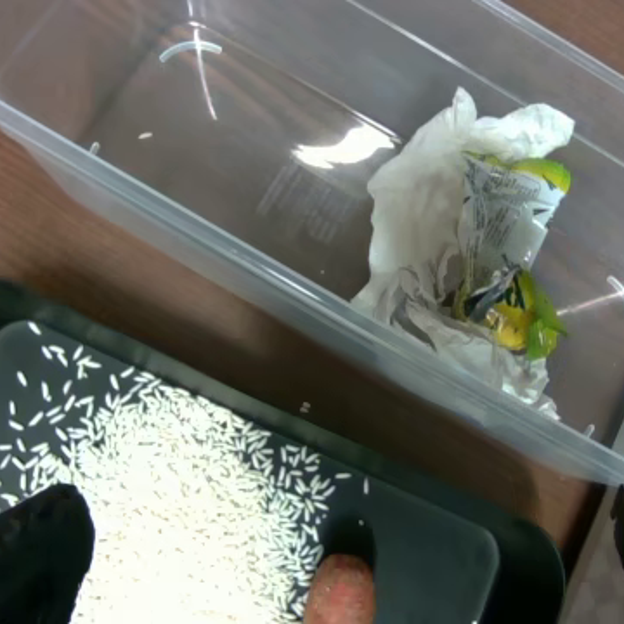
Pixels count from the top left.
[request] Determine the axial distance between the fingertips and the black tray at (x=435, y=548).
[reply] 4.4 inches
[request] The black tray at (x=435, y=548): lateral and vertical shift needed to align the TCP?
[reply] right by 1.6 inches / down by 5.4 inches
